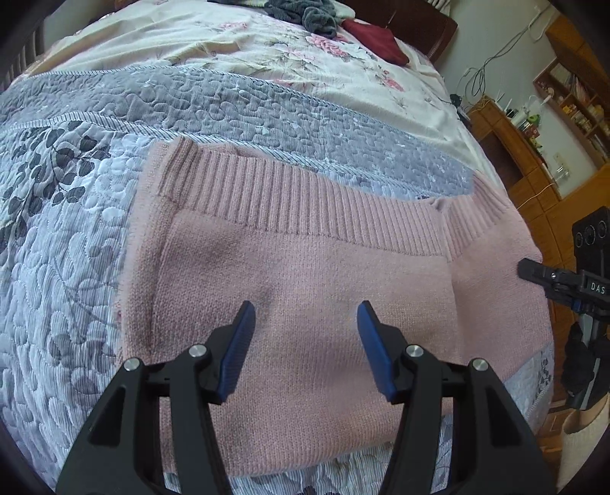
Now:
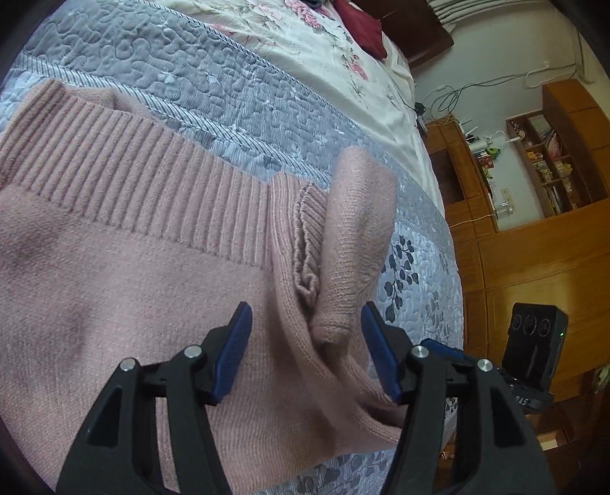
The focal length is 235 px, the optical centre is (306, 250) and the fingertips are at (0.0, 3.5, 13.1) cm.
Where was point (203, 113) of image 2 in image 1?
[301, 153]
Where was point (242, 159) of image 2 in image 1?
[342, 182]
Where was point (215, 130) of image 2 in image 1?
[315, 164]
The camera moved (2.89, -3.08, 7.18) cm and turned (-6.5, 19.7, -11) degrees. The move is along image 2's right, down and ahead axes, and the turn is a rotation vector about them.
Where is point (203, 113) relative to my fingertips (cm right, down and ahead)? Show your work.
Match in image 1: (301, 153)
Lens distortion: too large to triangulate
Depth ≈ 18.3 cm
Right of the camera ≈ -10.0 cm
Down from the camera ≈ -13.3 cm
From the fingertips = (right, down, depth) − fingertips = (-10.0, -13.3, 18.3) − (0.0, 3.5, 13.1) = (-10.0, -16.8, 5.2) cm
Between the fingers? no
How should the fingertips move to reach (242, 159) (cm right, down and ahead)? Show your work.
Match in image 1: (342, 182)
Lens distortion: too large to triangulate
Depth ≈ 20.7 cm
Right of the camera ≈ -6.1 cm
Down from the camera ≈ -8.7 cm
From the fingertips = (right, down, depth) − fingertips = (-6.1, -8.7, 20.7) − (0.0, 3.5, 13.1) = (-6.1, -12.2, 7.6) cm
Between the fingers? no
